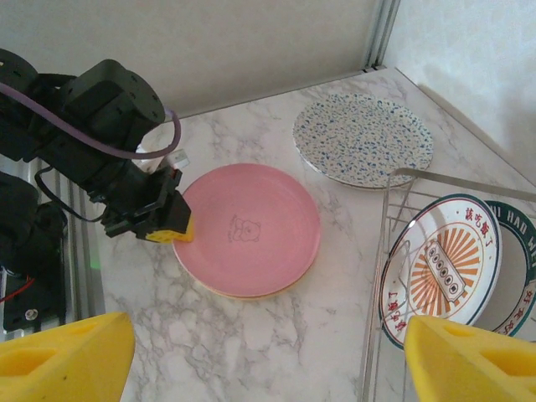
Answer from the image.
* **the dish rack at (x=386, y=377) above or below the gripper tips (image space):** below
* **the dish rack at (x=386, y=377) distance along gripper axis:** 19.4 centimeters
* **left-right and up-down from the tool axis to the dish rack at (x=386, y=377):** 13.5 centimeters to the right and 27.0 centimeters down
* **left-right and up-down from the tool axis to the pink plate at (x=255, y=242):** 2.0 centimeters to the left and 16.4 centimeters down
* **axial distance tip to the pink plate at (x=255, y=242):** 31.8 centimeters
